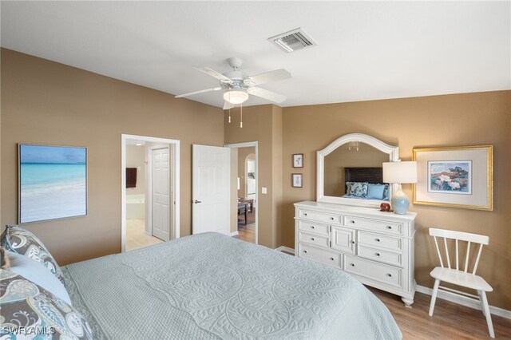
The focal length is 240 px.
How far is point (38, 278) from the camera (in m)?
1.058
